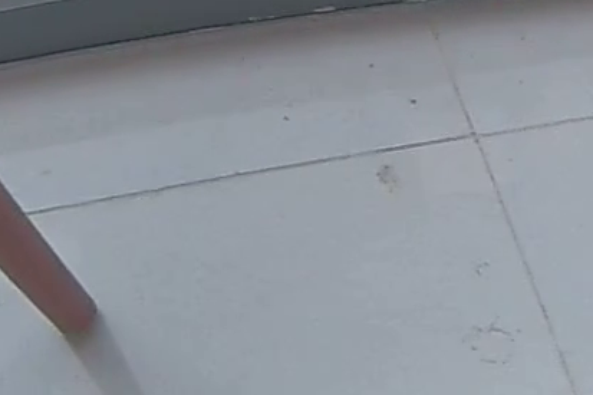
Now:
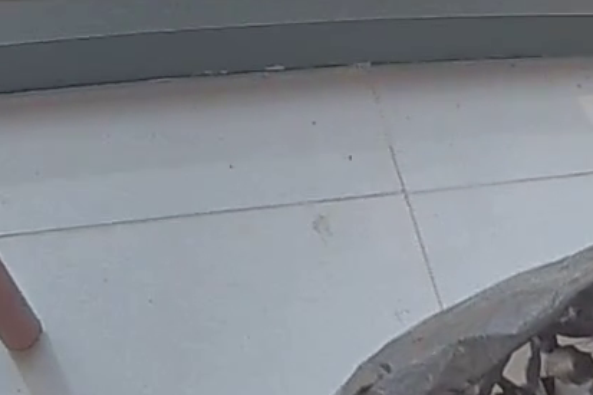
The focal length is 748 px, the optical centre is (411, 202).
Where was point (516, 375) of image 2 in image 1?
moved
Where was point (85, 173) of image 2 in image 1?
[130, 142]
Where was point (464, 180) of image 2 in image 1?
[523, 122]
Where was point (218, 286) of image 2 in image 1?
[278, 248]
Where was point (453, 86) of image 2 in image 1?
[503, 27]
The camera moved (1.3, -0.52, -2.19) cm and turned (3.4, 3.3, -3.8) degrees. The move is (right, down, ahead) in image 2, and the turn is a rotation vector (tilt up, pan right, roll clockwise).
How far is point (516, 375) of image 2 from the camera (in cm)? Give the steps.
Same point in image 1: it moved, so can't triangulate
Depth ≈ 21.6 cm
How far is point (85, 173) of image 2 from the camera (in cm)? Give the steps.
Same point in image 1: (130, 142)
Lens distortion: too large to triangulate
Depth ≈ 53.4 cm
